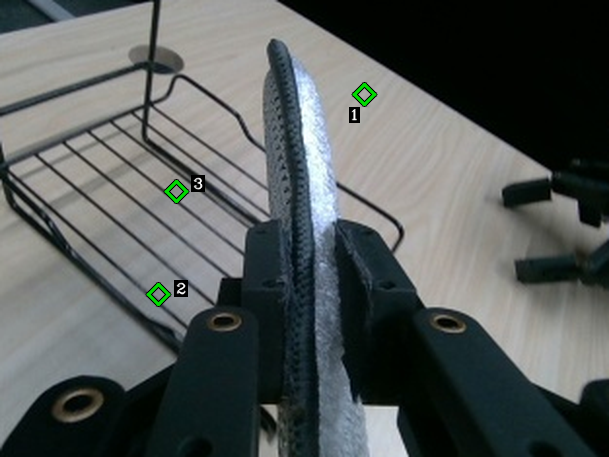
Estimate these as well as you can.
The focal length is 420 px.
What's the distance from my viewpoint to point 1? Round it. 48 cm
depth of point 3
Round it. 29 cm
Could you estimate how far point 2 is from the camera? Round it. 23 cm
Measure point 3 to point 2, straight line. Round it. 8 cm
